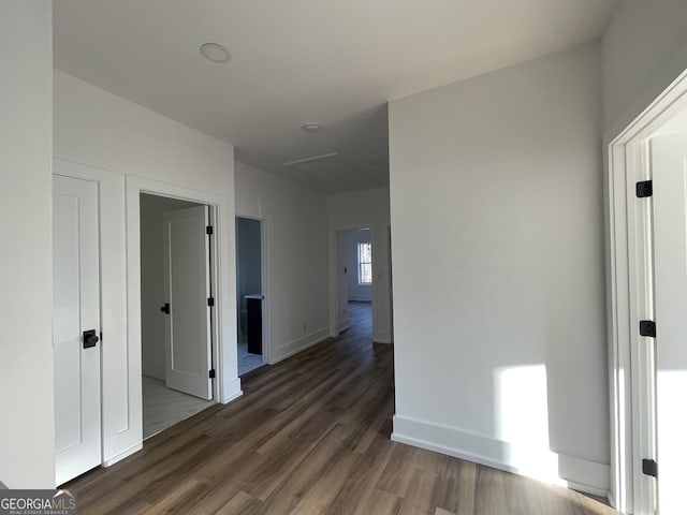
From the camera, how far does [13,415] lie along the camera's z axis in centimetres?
80

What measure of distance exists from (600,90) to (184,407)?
13.7ft

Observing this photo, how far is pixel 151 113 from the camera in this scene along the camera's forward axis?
8.10ft

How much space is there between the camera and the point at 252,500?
5.79 feet

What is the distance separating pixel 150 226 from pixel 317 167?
225cm

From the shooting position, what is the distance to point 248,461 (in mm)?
2115

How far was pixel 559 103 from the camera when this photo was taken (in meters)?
1.84

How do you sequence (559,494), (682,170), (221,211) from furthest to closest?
1. (221,211)
2. (559,494)
3. (682,170)

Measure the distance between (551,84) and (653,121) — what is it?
689mm

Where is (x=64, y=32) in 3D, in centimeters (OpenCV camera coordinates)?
(-152, -123, 161)

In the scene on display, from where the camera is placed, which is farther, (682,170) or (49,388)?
(682,170)

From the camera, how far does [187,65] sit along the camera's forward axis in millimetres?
1904

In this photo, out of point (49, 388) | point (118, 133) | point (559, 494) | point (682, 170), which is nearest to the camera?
point (49, 388)

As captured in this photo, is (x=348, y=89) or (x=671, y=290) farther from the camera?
(x=348, y=89)

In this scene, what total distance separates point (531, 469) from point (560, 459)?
0.62ft

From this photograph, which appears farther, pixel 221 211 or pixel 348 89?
pixel 221 211

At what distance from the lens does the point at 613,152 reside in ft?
5.32

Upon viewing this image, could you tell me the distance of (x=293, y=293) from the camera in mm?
4723

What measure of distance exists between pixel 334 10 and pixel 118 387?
287cm

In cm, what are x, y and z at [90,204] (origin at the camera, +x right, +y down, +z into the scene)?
(-178, -37, 209)

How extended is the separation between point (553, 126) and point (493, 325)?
133 cm

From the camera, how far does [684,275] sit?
1463 mm

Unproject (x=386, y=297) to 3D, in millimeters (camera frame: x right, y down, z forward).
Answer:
(765, 708, 5207)
